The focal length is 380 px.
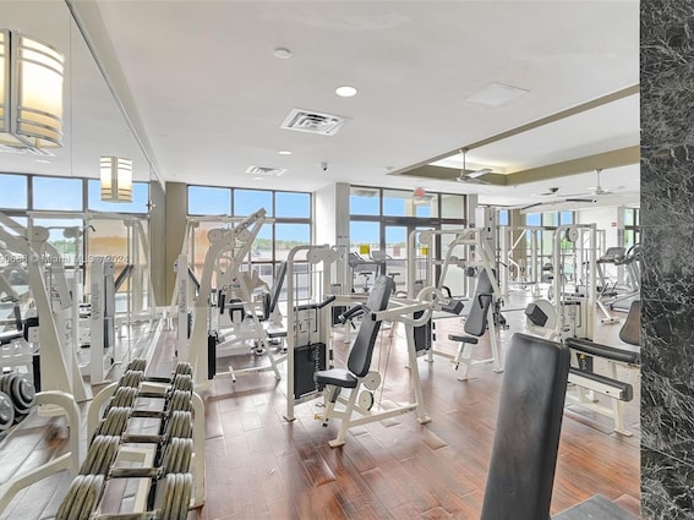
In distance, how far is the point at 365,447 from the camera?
2.59m

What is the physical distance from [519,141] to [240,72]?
408cm

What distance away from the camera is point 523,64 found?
8.97ft

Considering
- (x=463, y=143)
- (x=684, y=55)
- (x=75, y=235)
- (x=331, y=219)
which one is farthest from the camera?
(x=331, y=219)

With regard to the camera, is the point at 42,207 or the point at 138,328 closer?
the point at 42,207

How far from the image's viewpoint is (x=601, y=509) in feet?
6.09

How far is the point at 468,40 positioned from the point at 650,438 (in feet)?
7.96

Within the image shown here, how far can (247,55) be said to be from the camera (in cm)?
270

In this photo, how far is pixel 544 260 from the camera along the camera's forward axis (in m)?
11.7

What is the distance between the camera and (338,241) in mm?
7820

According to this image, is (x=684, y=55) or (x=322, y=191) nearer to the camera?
(x=684, y=55)

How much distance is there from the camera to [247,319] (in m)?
5.27

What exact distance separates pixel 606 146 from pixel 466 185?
2.90 metres

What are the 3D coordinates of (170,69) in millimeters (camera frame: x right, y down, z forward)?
(-1310, -1426, 2921)

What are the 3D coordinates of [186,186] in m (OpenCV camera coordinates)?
(-3.35, -1.54, 8.19)

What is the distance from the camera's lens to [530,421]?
1043 millimetres

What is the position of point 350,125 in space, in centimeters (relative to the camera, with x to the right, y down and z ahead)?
(5, -148, 422)

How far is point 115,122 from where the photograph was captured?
319cm

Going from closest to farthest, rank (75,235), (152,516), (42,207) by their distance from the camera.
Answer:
(152,516)
(42,207)
(75,235)

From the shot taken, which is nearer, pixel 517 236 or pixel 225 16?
pixel 225 16

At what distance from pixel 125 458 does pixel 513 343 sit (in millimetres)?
2027

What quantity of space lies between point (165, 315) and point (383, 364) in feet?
14.4

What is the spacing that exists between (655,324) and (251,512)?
6.97 ft
